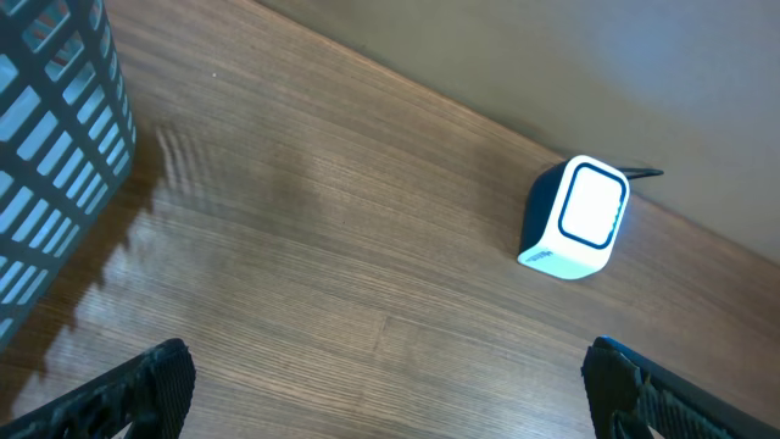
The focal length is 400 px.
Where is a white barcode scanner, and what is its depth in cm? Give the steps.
Position in the image: (578, 199)
Opposite edges: (553, 274), (592, 159)
Size in the image = √((592 − 553)² + (274 − 159)²) = 121 px
Real size ≈ 13.8 cm
Depth = focal length × real size ÷ size in the image = 400 × 13.8 ÷ 121 = 45.6 cm
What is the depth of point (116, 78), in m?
0.256
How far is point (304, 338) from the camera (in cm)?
37.1
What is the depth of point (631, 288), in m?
0.516
